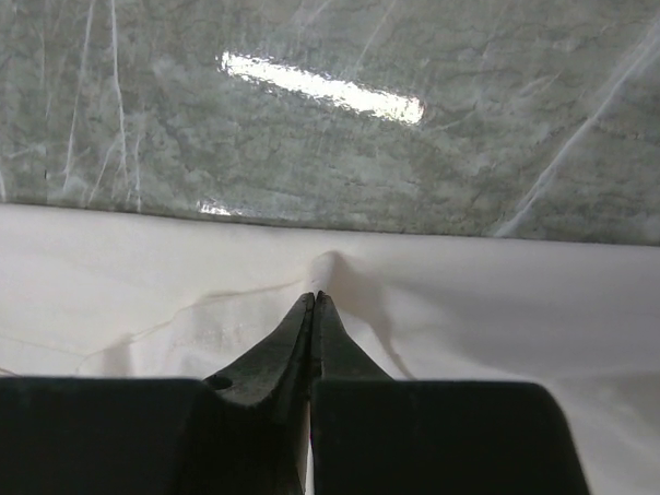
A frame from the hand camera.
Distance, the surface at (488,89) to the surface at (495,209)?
40 mm
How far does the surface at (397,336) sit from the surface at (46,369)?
236 mm
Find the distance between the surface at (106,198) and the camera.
221 mm
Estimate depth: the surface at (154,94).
192 mm
